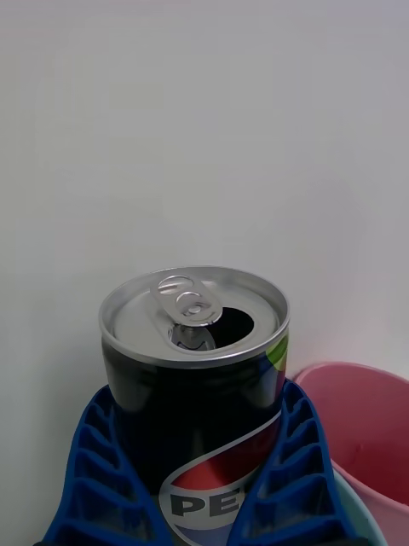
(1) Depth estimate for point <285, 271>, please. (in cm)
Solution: ~25.3 cm
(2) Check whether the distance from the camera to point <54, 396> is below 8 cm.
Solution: no
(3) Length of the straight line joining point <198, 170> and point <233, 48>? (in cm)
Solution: ~6.5 cm
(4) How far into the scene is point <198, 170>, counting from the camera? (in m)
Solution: ~0.185 m
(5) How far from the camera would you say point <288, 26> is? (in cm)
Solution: ~18.6 cm
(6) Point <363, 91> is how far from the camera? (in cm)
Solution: ~23.3 cm
